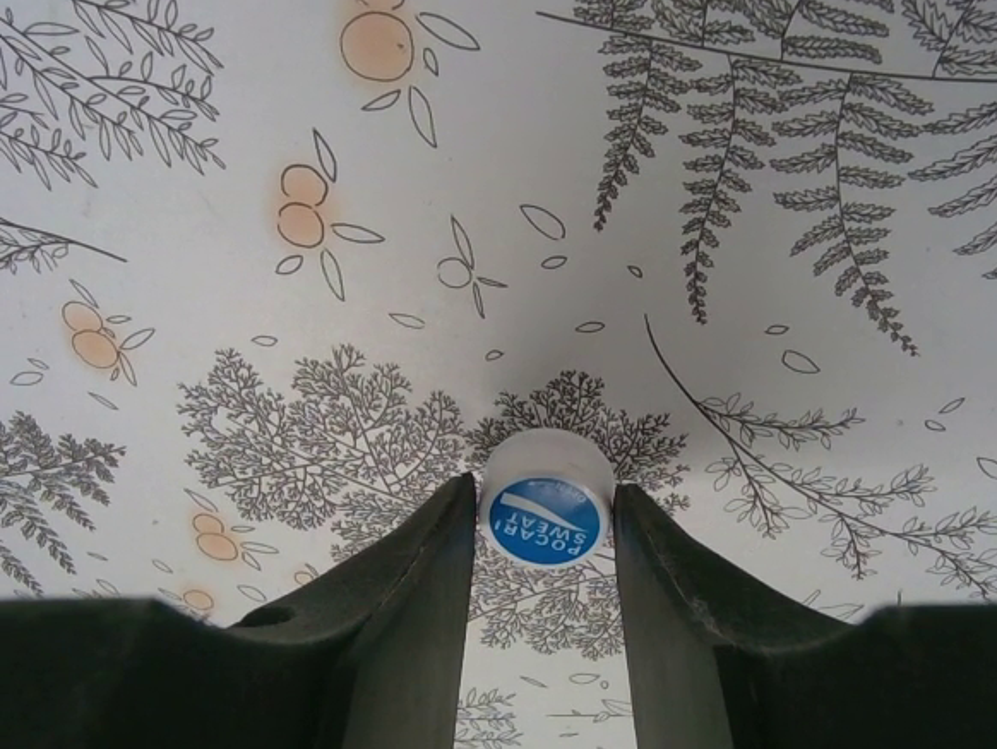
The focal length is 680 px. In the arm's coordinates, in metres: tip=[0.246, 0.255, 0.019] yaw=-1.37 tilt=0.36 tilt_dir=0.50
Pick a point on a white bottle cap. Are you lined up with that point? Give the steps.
White bottle cap: pixel (545, 521)
Going straight down, the gripper lands at: (543, 493)
Offset right in the image: about 0.001 m
Offset up in the image: about 0.000 m
Image right, in the arm's axes = (cos(yaw), sin(yaw)) = (cos(-1.37), sin(-1.37)) = (0.199, -0.980)
Image up, in the arm's axes = (-sin(yaw), cos(yaw)) = (0.980, 0.199)
Move = offset right * image right + offset up * image up = 0.001 * (0.199, -0.980) + 0.000 * (0.980, 0.199) = (0.000, -0.001) m
New position = tip + move = (0.246, 0.255) + (0.000, -0.001) = (0.246, 0.254) m
Distance to move = sqrt(0.000^2 + (-0.001)^2) = 0.001 m
Lined up (within 0.02 m)? 0.001 < 0.02, so yes
